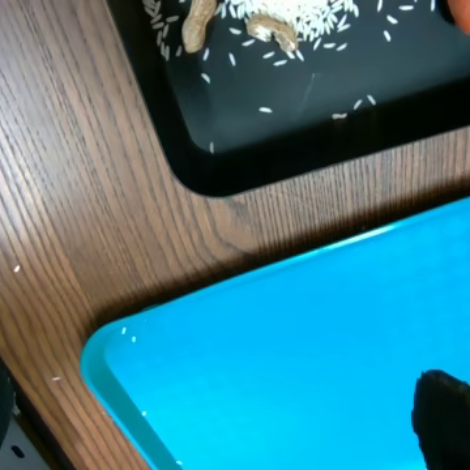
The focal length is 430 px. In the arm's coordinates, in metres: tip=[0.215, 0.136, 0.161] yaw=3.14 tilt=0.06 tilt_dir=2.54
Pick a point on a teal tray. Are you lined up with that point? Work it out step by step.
Teal tray: at (252, 377)
Where the gripper would land: (199, 161)
Offset right in the image ≈ 0.039 m
Offset up in the image ≈ -0.178 m
Image right, in the arm's axes = (cos(yaw), sin(yaw)) = (cos(3.14), sin(3.14)) = (-1.000, 0.002)
Image up, in the arm's axes = (-sin(yaw), cos(yaw)) = (-0.002, -1.000)
Move = offset right × image right + offset up × image up = 0.039 × (-1.000, 0.002) + (-0.178) × (-0.002, -1.000) = (-0.039, 0.178) m
Target = tip + move = (0.215, 0.136) + (-0.039, 0.178) = (0.176, 0.314) m
Length of the move = √((-0.039)² + 0.178²) = 0.182 m
Lined up (within 0.02 m)? 0.182 ≥ 0.02, so no
